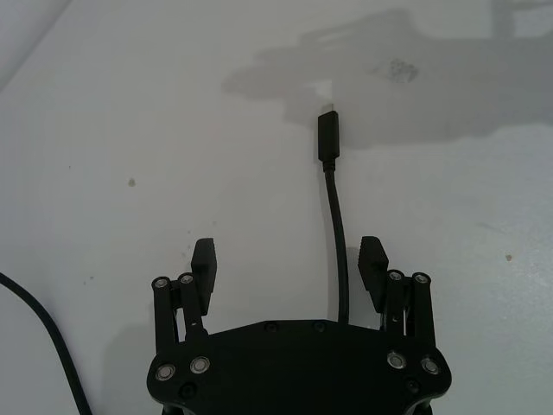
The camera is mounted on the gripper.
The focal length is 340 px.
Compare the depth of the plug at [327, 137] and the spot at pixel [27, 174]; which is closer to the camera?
Pretty sure it's the plug at [327, 137].
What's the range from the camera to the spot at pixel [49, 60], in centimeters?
It's 29.6 cm away.
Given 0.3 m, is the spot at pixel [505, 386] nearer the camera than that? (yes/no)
yes
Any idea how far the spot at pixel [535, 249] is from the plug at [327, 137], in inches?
~4.6 in
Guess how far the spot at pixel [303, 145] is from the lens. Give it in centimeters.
Roughly 21.1 cm.
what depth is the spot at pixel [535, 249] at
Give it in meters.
I'd say 0.159 m.
